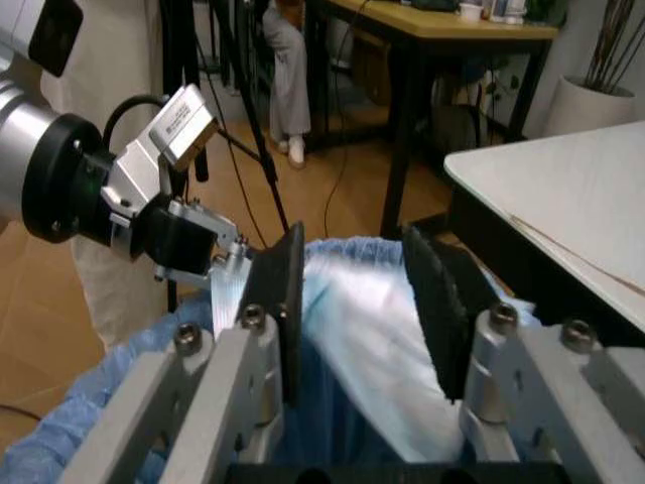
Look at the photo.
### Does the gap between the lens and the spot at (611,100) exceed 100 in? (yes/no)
no

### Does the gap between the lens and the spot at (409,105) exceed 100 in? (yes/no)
no

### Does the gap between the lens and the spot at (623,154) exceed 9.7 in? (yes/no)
yes

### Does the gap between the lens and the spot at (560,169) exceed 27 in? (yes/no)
no

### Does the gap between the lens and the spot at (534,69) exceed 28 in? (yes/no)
yes

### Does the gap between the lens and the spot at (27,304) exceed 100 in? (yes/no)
no

